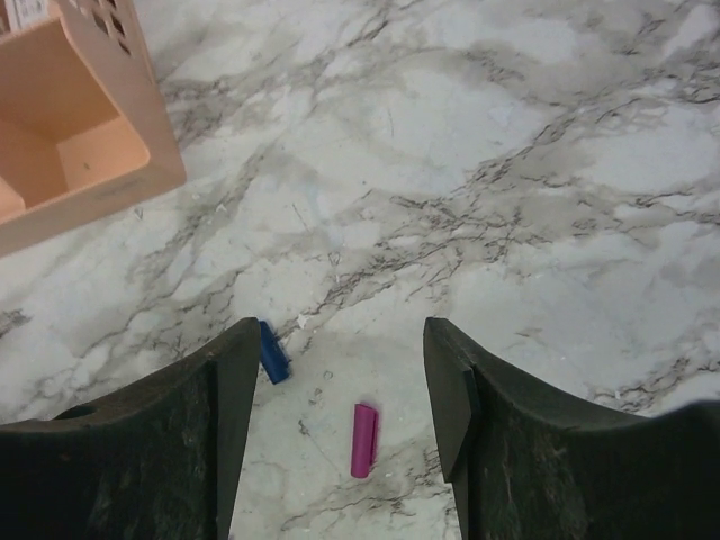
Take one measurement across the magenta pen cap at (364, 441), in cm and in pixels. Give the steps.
Actual size ≈ 4.2 cm
Opposite edges: (362, 478), (367, 405)
Size in the image = √((367 - 362)² + (478 - 405)²) = 73 px
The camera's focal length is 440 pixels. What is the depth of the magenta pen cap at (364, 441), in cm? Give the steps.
Depth = focal length · actual size / size in the image = 440 · 4.2 / 73 = 25.3 cm
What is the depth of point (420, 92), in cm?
28.0
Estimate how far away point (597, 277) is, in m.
0.260
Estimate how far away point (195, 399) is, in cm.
8.7
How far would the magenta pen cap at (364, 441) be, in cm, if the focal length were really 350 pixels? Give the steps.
Depth = focal length · actual size / size in the image = 350 · 4.2 / 73 = 20.1 cm
